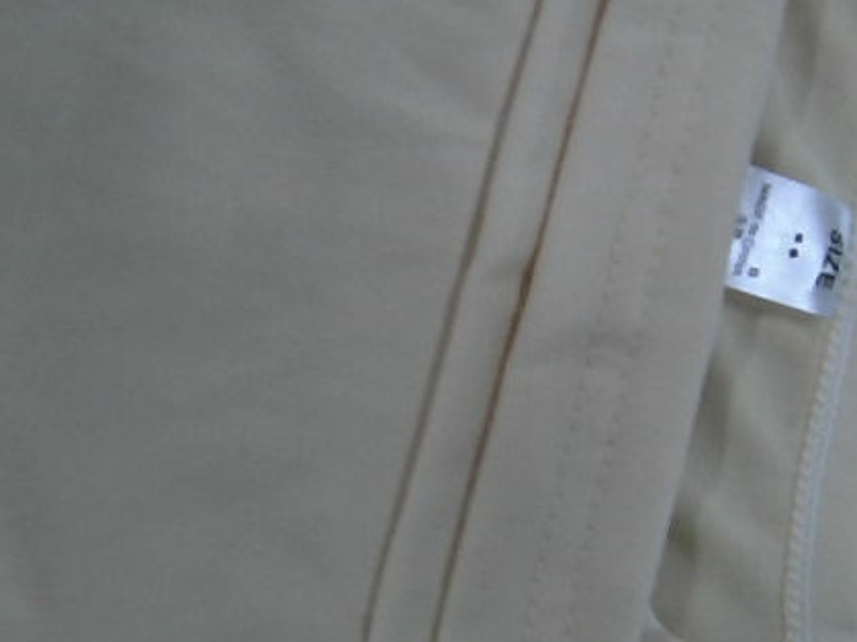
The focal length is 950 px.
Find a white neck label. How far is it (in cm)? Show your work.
Position in the image: (792, 230)
Endpoints: (776, 300), (804, 185)
Size in pixels = sqrt((804 - 776)^2 + (300 - 185)^2) = 118 px
True size: about 2.1 cm
Depth = focal length * true size / size in pixels = 950 * 2.1 / 118 = 16.9 cm
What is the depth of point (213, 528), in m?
0.149
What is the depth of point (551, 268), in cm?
15.5
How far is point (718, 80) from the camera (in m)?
0.158
